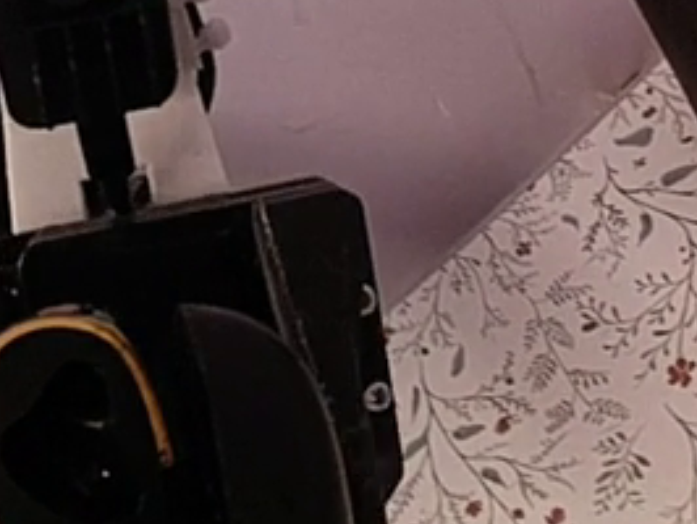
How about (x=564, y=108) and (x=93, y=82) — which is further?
(x=564, y=108)

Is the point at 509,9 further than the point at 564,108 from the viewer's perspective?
No

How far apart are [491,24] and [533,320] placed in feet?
0.804

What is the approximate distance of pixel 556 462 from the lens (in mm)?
495

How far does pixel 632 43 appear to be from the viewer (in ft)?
2.363

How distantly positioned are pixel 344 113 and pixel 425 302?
15.6 centimetres

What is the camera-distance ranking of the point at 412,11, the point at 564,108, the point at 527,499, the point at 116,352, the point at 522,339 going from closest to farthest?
the point at 116,352 → the point at 527,499 → the point at 522,339 → the point at 412,11 → the point at 564,108

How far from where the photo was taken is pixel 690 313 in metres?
0.495

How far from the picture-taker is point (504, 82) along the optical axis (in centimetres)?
70.5

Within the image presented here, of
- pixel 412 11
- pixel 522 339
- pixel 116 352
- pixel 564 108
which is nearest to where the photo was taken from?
pixel 116 352

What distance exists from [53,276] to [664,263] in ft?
1.452

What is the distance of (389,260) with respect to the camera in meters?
0.753

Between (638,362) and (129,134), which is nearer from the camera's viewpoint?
(129,134)

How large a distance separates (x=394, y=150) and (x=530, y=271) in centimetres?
16.1

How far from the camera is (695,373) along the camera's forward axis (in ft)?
1.534

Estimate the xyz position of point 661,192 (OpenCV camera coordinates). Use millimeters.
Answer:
(209, -42, 571)

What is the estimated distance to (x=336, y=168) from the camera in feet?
2.294

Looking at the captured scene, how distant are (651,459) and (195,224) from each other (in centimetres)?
35.5

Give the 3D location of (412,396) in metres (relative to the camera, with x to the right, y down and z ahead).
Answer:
(0.044, 0.093, 0.609)

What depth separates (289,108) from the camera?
0.665m

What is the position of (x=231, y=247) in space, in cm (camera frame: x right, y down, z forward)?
(-2.3, -0.3, 17.9)

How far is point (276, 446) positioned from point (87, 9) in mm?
107

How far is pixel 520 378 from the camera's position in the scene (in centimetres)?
55.5
